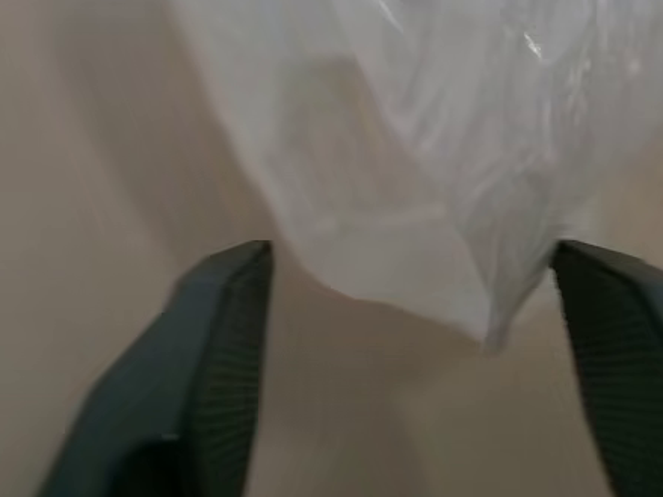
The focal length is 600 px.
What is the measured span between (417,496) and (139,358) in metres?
0.050

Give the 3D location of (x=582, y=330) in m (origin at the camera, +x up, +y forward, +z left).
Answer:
(-0.012, 0.087, -0.037)

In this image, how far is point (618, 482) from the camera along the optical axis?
0.075 metres

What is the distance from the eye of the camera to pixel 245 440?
0.075m

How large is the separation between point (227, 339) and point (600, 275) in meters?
0.052

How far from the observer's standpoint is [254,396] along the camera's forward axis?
80 mm

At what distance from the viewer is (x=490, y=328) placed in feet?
0.306

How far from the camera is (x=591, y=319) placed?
0.279 feet

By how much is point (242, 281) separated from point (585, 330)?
5.0 centimetres

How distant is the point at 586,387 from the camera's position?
8.5 cm

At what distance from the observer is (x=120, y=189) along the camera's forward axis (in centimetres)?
14.7

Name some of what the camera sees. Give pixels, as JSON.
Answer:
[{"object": "plastic bag", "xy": [461, 126]}]

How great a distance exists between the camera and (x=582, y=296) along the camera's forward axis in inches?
3.46

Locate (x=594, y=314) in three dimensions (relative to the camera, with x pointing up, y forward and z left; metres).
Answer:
(-0.010, 0.084, -0.038)
